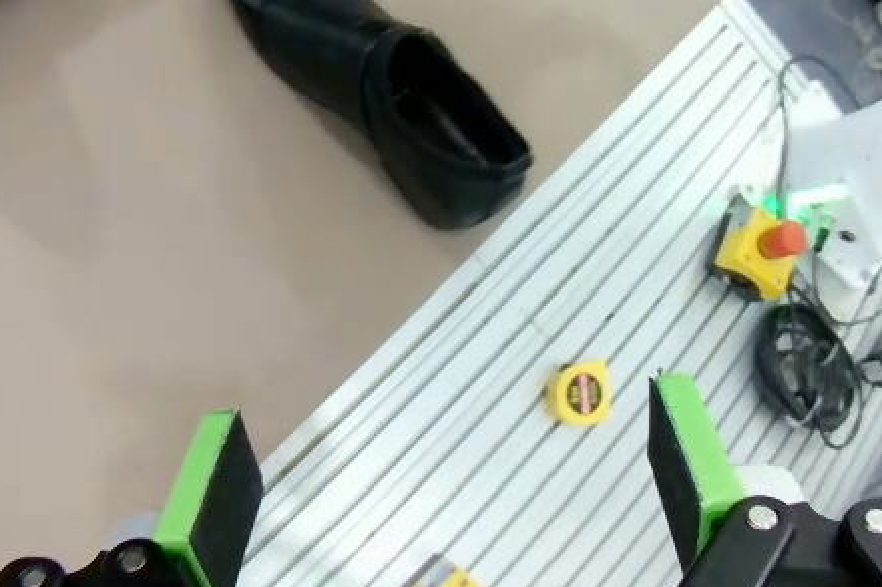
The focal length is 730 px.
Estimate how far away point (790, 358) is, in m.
0.750
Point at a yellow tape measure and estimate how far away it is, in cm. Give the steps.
Pixel: (579, 397)
Opposite edges: (577, 362), (577, 427)
Span in pixels = 427 - 362 = 65 px
Actual span: about 6.0 cm
Distance from the camera = focal length * actual span / span in pixels = 730 * 6.0 / 65 = 67.4 cm
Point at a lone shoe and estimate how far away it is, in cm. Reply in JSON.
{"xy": [380, 81], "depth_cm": 42.8}
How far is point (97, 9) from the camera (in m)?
0.466
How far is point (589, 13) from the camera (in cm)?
61.4
